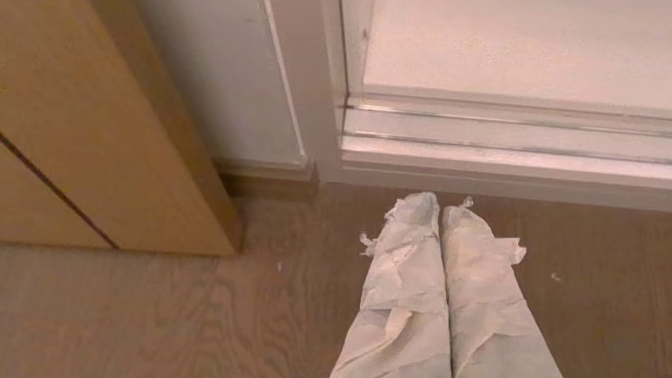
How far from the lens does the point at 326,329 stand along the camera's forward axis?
0.722 meters

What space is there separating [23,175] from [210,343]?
0.918ft

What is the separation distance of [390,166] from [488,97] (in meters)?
0.161

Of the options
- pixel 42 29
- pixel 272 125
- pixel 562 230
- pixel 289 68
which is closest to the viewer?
pixel 42 29

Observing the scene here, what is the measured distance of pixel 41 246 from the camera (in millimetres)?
803

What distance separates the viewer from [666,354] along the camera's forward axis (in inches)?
26.73

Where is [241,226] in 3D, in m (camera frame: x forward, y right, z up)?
(0.768, -0.121, -0.049)

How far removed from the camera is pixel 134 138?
0.532 m

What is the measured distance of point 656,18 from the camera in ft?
2.705

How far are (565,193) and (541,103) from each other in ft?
0.405

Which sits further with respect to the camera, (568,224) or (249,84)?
(568,224)

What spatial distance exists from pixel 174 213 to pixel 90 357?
8.91 inches

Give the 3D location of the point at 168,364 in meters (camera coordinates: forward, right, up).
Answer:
(0.716, -0.203, -0.215)

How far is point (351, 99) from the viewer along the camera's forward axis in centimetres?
79.7

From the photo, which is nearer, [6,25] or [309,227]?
[6,25]

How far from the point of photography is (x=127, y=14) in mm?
434

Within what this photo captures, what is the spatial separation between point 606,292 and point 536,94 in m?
0.276

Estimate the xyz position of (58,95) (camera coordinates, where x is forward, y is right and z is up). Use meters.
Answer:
(0.485, -0.217, 0.072)

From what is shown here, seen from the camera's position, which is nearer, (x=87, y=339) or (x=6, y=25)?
(x=6, y=25)

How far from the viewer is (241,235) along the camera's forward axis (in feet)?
2.531

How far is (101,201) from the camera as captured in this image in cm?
65.2

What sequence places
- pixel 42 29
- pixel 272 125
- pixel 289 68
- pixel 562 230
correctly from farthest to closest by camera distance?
pixel 562 230, pixel 272 125, pixel 289 68, pixel 42 29

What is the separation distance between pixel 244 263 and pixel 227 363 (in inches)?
5.13
